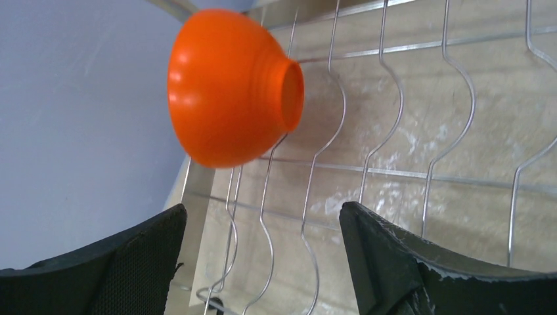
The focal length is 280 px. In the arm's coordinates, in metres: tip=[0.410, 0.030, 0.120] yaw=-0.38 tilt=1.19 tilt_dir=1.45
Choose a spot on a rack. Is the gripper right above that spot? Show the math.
Rack: pixel (457, 185)
Spot straight below the gripper: (342, 220)
Error right in the picture ≈ 0.085 m
Error up in the picture ≈ 0.020 m
Picture right, in the arm's axes = (cos(yaw), sin(yaw)) = (cos(-0.38), sin(-0.38)) = (0.929, -0.371)
Picture up, in the arm's axes = (-sin(yaw), cos(yaw)) = (0.371, 0.929)
Move = error right × picture right + error up × picture up = 0.085 × (0.929, -0.371) + 0.020 × (0.371, 0.929) = (0.086, -0.013) m
Target = tip + move = (0.410, 0.030) + (0.086, -0.013) = (0.496, 0.017) m
Length of the move = √(0.086² + (-0.013)²) = 0.087 m
Lined up (within 0.02 m)? 0.087 ≥ 0.02, so no
